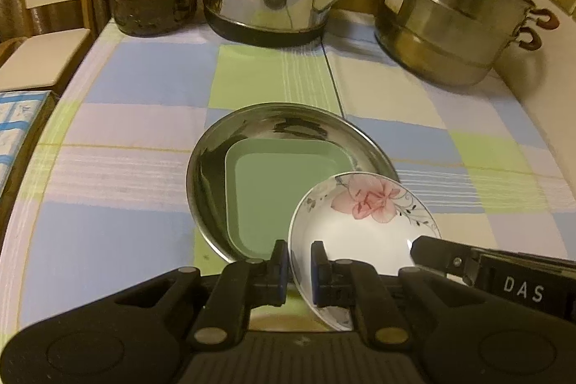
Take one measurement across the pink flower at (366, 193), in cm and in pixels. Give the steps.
Real size ≈ 2.8 cm
Edges: (362, 218), (370, 175)
Size in the image = √((370 − 362)² + (218 − 175)²) = 44 px
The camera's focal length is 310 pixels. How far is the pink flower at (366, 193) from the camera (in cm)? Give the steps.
Depth = focal length × real size / size in the image = 310 × 2.8 / 44 = 19.7 cm
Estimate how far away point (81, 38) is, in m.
0.916
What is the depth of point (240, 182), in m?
0.303
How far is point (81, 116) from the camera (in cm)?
31.1
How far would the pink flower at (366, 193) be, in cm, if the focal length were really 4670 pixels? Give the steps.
Depth = focal length × real size / size in the image = 4670 × 2.8 / 44 = 297.2 cm
